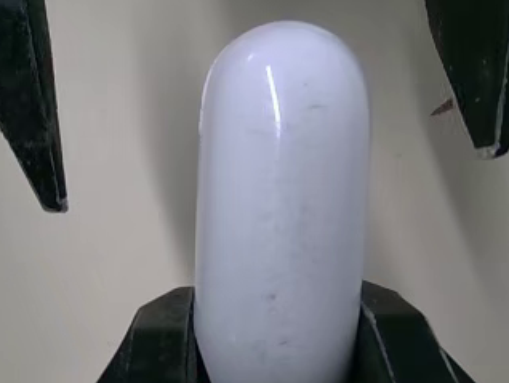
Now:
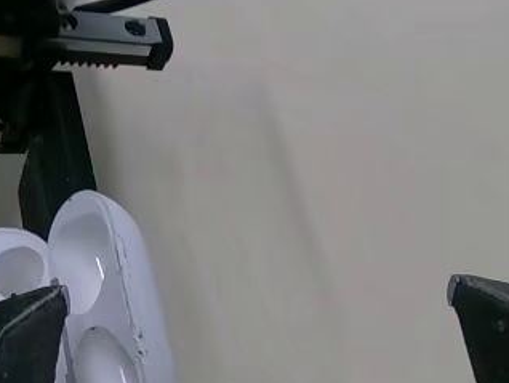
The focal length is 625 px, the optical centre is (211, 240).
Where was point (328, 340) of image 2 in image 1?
out of view
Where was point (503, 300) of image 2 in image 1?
on the gripper
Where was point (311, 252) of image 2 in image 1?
out of view
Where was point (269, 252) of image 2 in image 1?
out of view
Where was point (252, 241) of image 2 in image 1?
out of view
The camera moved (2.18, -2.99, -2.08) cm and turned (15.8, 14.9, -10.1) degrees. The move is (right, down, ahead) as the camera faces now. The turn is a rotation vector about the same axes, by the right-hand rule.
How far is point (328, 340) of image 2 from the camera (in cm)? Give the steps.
In image 1: out of view, so can't triangulate
Estimated depth ≈ 23.1 cm
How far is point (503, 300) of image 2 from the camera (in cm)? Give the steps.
In image 1: it moves with the camera, so can't triangulate
Estimated depth ≈ 8.8 cm
